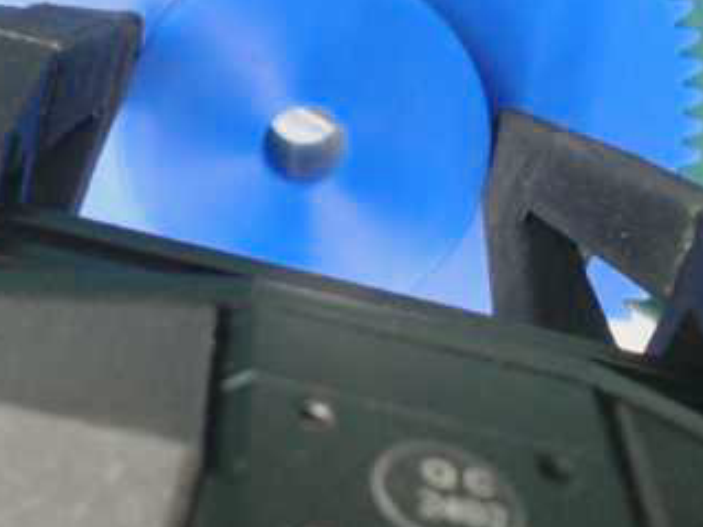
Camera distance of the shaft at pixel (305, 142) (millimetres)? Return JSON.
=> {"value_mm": 178}
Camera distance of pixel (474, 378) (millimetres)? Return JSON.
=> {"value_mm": 99}
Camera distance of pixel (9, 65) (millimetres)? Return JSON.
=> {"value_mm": 124}
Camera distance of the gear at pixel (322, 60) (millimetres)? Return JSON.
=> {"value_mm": 175}
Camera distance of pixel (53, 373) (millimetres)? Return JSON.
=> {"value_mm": 92}
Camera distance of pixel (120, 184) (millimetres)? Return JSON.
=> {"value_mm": 178}
